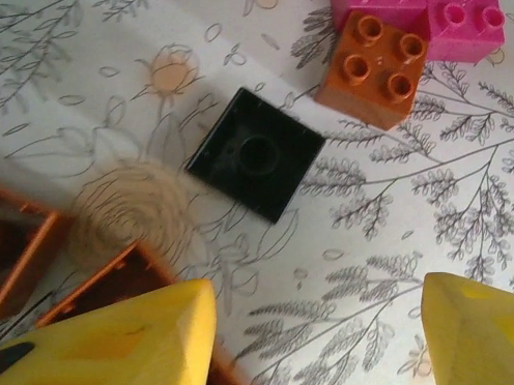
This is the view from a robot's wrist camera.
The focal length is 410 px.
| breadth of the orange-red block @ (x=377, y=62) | 3 cm |
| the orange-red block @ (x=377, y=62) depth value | 14 cm |
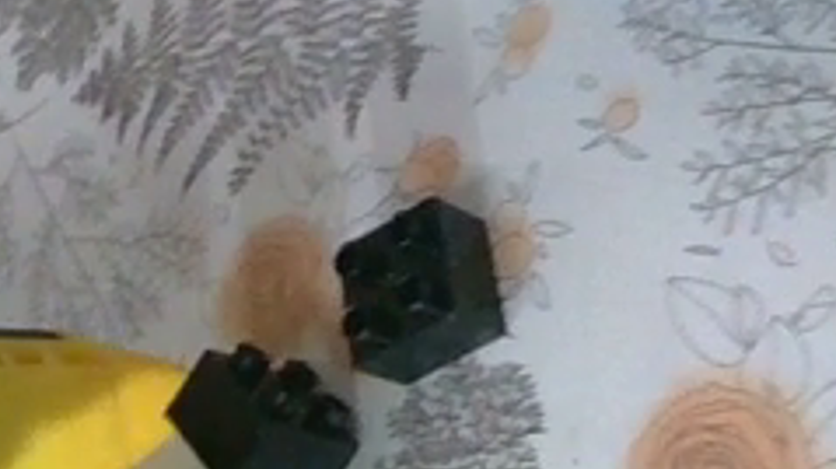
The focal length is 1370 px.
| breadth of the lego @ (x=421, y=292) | 4 cm |
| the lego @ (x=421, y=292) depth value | 30 cm |
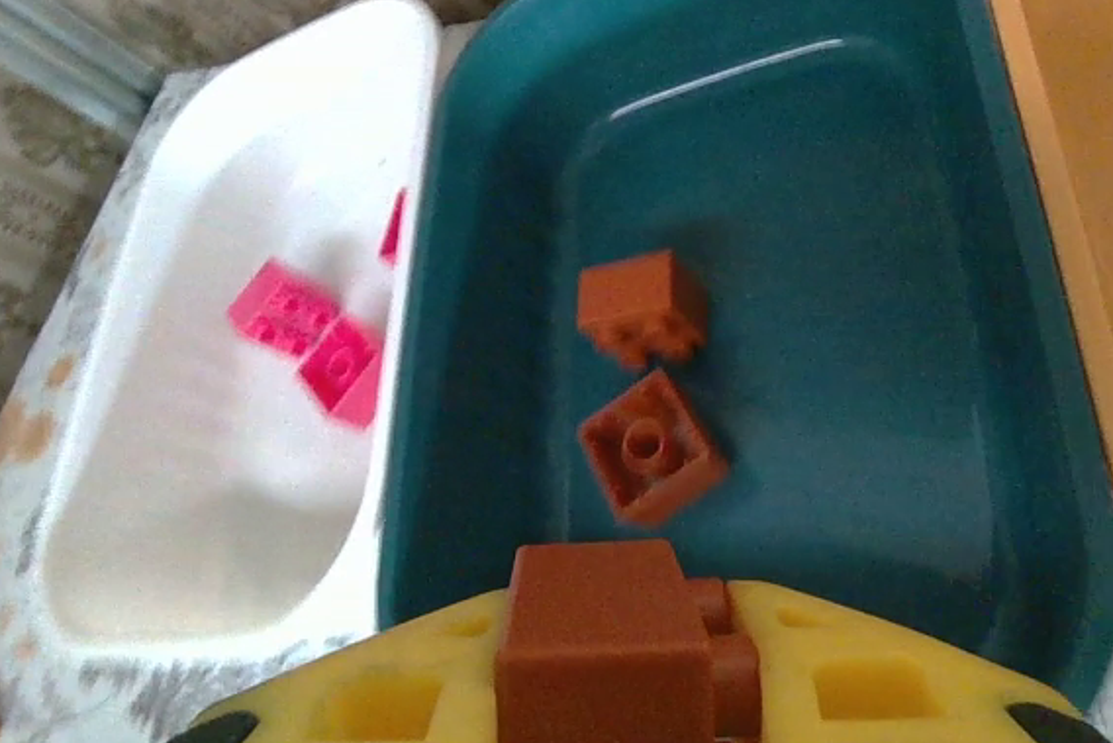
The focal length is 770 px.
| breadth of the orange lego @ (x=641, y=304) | 4 cm |
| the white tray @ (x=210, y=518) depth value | 32 cm |
